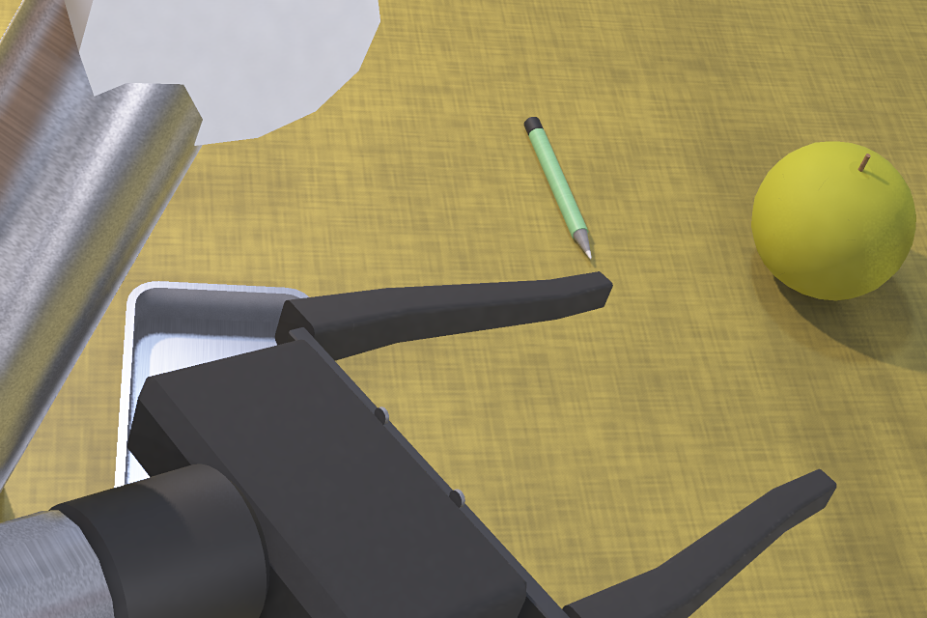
Tell me: the pen seen at (x=558, y=183) or point (x=354, y=502), which is nearer the camera?
point (x=354, y=502)
Tell me how far into the scene point (x=512, y=425) sits, measured from the camera. Answer in m. Round it. Digits only.
0.72
In this photo, does point (x=238, y=266) lie less than 1 m from the point the shot was taken from? Answer yes or no.
yes
From the camera's point of view, is point (x=226, y=37) or point (x=580, y=392) farther away?
point (x=580, y=392)
Depth estimate for point (x=806, y=192), please. Answer in m. Round it. Digits only.
0.76
Work out how far point (x=206, y=541) is from the camera's viewpoint. Answer in m. Round it. Digits only.
0.35
